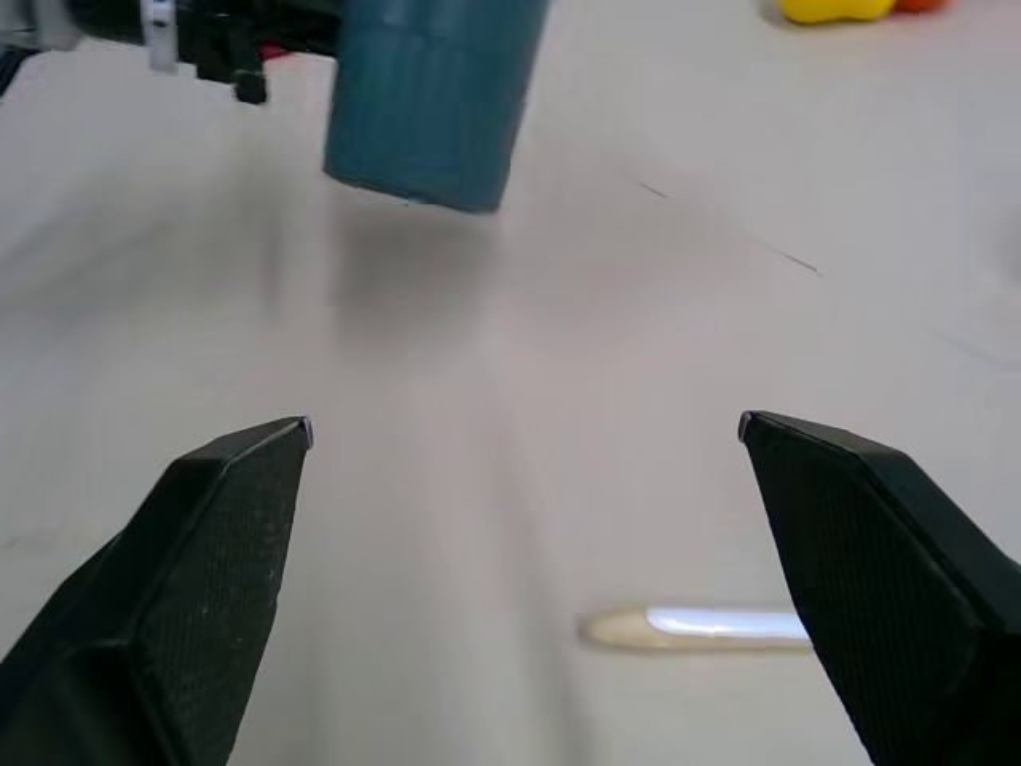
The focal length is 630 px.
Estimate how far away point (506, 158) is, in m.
0.234
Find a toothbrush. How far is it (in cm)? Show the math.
Position in the image: (702, 627)
Edge pixels: (695, 608), (695, 651)
Apparent span = 651 − 608 = 43 px
Real span ≈ 1.3 cm
Distance = focal length × real span / apparent span = 630 × 1.3 / 43 = 19.0 cm
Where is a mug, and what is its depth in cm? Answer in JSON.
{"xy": [433, 96], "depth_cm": 20.6}
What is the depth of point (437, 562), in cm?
21.8
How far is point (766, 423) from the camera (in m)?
0.094
